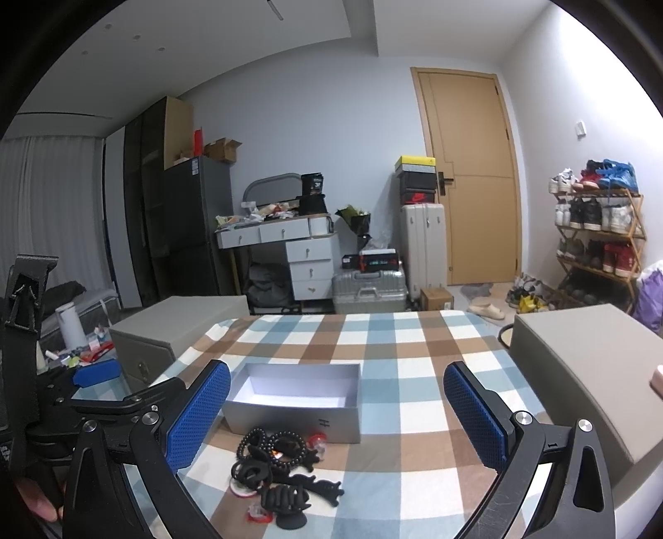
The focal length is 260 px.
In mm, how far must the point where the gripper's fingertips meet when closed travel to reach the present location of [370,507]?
193

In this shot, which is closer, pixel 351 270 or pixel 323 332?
pixel 323 332

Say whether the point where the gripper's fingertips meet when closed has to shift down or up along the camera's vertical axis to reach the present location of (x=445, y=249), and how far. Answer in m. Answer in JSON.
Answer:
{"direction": "up", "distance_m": 0.301}

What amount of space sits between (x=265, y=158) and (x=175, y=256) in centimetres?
125.6

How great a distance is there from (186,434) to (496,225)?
2.51m

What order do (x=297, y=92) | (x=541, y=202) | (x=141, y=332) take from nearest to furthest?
1. (x=141, y=332)
2. (x=541, y=202)
3. (x=297, y=92)

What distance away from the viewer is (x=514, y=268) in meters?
2.05

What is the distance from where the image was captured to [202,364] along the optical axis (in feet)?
1.60

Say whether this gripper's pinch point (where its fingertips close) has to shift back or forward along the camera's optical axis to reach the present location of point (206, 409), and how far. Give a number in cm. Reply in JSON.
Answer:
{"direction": "back", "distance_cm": 4.7}

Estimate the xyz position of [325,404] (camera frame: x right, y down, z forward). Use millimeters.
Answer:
(-19, 175, 359)

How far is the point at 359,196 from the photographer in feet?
6.91

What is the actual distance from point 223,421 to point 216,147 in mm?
2490

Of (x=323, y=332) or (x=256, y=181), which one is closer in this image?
(x=323, y=332)

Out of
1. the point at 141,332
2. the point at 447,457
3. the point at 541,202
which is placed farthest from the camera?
the point at 541,202

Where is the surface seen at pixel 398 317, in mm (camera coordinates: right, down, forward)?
(155, 77, 648)

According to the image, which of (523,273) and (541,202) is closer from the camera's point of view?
(541,202)

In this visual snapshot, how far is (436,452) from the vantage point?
24.1cm

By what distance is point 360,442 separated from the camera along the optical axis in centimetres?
27.7

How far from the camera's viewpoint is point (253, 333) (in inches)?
25.04

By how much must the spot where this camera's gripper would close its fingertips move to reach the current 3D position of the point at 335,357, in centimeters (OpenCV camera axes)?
(-0.7, 10.0, 36.2)

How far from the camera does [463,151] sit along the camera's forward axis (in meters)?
1.84

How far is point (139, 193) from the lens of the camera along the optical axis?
76.76 inches

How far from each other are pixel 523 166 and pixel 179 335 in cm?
274.1

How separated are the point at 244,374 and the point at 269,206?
1.82 meters

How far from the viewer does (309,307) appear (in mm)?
2012

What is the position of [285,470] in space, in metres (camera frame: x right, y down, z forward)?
(-0.061, 0.209, 0.234)

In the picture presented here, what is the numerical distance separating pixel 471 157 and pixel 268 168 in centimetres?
186.1
